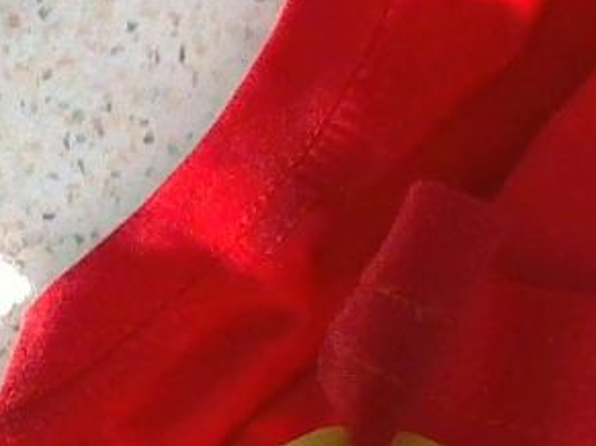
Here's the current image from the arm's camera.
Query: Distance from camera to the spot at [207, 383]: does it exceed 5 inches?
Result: yep
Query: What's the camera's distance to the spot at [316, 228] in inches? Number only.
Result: 6.1
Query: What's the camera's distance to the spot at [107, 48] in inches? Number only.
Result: 6.5
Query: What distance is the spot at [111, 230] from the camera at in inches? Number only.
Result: 6.7
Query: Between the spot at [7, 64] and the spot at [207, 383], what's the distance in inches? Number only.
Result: 3.0
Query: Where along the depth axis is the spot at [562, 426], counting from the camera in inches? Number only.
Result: 6.2
